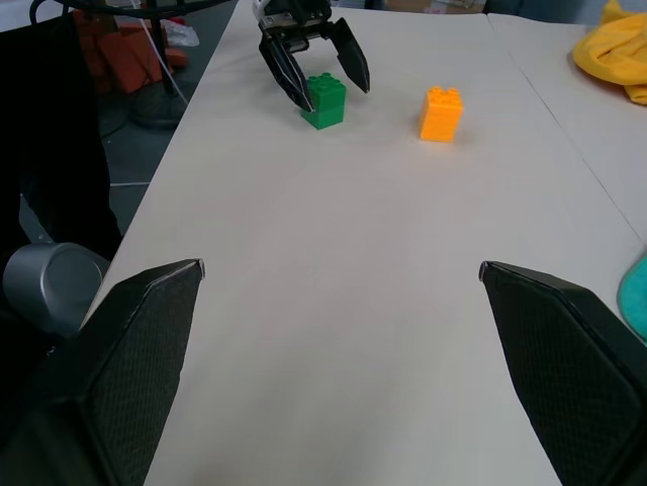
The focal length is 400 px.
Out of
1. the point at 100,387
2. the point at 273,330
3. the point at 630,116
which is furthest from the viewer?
the point at 630,116

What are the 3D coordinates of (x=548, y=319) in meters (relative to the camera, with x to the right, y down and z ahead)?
(0.042, 0.014, 0.072)

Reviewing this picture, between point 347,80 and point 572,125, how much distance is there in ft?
0.786

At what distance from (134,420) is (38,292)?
1.228ft

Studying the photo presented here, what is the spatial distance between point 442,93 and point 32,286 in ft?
1.344

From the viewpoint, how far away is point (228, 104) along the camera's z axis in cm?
39.6

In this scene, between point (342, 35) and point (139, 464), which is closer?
point (139, 464)

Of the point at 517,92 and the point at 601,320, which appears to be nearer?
the point at 601,320

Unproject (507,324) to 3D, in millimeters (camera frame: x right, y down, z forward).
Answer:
(42, 18, 88)

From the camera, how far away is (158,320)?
74 millimetres

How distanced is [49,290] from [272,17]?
31.8cm

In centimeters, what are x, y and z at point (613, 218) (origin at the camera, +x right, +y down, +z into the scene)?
(23.1, -1.9, 30.9)

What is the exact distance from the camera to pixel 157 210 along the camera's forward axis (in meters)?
0.290

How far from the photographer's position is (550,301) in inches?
2.82

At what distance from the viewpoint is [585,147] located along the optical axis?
378mm

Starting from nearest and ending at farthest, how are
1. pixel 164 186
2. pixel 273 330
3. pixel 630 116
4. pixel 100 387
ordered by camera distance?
pixel 100 387, pixel 273 330, pixel 164 186, pixel 630 116

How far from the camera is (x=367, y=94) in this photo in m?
0.421

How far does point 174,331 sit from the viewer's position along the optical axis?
0.082 meters

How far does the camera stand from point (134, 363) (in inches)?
2.53

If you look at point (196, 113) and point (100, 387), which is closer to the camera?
point (100, 387)

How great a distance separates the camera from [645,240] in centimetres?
29.3

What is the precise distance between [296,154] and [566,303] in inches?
11.57
